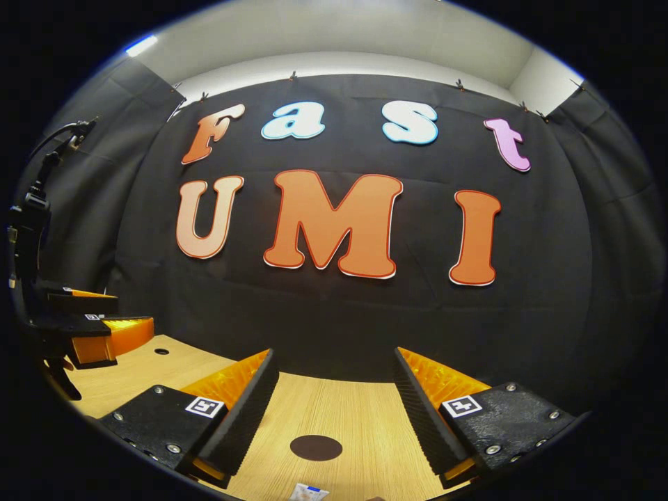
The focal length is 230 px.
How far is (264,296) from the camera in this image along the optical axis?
1.918 ft

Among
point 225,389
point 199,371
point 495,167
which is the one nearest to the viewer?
point 225,389

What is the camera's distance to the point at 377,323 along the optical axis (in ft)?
1.81

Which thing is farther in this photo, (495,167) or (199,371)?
(495,167)

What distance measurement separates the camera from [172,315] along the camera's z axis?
0.62 metres

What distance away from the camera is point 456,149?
0.56m

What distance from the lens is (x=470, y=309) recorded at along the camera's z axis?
51.8 cm

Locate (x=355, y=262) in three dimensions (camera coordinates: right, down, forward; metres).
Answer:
(0.053, 0.034, 0.556)

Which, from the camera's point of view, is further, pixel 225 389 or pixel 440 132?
pixel 440 132

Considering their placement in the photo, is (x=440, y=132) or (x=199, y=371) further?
(x=440, y=132)

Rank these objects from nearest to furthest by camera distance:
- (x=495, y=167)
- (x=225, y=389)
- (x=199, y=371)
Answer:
(x=225, y=389) → (x=199, y=371) → (x=495, y=167)

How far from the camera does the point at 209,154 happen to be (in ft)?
2.09

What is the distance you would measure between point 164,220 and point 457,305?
1001mm

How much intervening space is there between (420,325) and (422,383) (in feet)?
1.66

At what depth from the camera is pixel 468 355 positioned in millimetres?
516

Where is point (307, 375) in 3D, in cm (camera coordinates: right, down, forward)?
(-8.0, 42.7, 57.6)

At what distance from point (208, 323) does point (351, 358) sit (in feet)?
1.52

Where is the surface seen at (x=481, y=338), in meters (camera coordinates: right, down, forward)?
(0.440, 0.293, 0.511)

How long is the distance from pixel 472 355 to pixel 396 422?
33.9 centimetres

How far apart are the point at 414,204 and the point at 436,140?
28.0 cm

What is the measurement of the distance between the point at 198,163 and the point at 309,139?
411mm

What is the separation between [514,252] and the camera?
506 millimetres

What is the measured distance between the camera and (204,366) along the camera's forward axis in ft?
1.63
